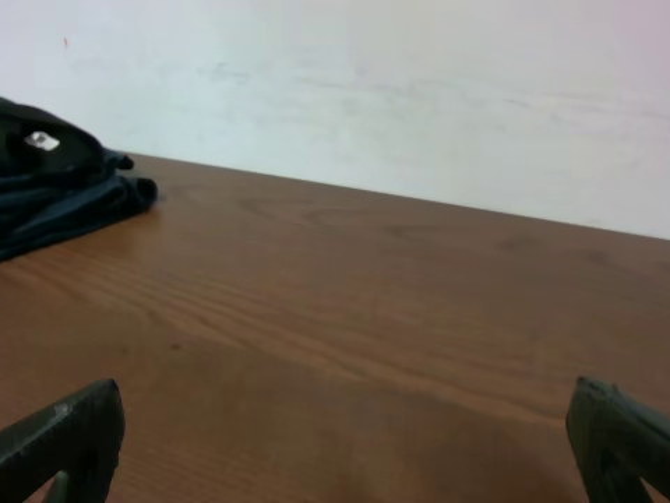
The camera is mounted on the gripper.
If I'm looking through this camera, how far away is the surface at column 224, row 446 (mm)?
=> Measured from the camera, the surface at column 224, row 446 is 282 mm away.
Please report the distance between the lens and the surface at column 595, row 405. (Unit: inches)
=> The surface at column 595, row 405 appears at a camera distance of 3.3 in.
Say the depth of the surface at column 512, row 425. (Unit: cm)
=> The depth of the surface at column 512, row 425 is 29.9 cm.
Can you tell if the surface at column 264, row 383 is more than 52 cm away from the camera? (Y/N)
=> N.
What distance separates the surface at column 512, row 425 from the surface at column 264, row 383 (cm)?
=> The direct distance between the surface at column 512, row 425 and the surface at column 264, row 383 works out to 17.3 cm.
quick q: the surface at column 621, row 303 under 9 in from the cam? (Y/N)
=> N.
